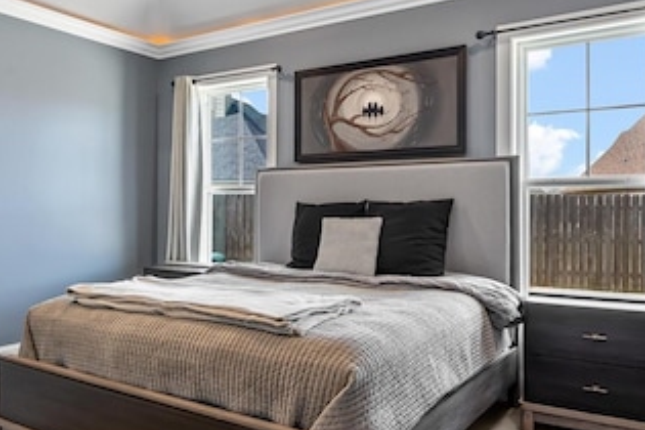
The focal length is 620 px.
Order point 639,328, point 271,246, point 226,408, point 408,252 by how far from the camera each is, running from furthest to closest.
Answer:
1. point 271,246
2. point 408,252
3. point 639,328
4. point 226,408

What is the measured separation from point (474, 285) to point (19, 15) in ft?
11.4

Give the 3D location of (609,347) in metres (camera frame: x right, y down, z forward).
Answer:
(1.30, 0.61, 2.99)

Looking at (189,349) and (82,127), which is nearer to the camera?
(189,349)

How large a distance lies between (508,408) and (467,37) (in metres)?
2.23

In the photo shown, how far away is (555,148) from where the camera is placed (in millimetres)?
3772

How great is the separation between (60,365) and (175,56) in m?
3.40

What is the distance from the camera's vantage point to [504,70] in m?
3.81

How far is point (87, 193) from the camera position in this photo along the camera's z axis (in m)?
4.65

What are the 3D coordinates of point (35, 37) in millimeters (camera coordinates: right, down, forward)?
(-2061, -1269, 4227)

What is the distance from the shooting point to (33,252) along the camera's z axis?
13.9 ft

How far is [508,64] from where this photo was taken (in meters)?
3.81

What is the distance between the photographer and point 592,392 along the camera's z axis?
3.02 meters

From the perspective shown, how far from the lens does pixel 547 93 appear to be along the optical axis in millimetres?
3805

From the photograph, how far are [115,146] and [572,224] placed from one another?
340 cm

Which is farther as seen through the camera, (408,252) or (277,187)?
(277,187)

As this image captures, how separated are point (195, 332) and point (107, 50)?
3.43 meters

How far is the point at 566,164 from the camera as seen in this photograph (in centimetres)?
373

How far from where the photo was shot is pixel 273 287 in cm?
313

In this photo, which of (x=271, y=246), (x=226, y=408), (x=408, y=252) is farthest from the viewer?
(x=271, y=246)

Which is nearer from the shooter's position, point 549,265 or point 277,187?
point 549,265

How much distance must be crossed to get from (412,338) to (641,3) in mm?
2320

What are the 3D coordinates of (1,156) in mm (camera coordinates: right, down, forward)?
(-2196, -398, 3986)
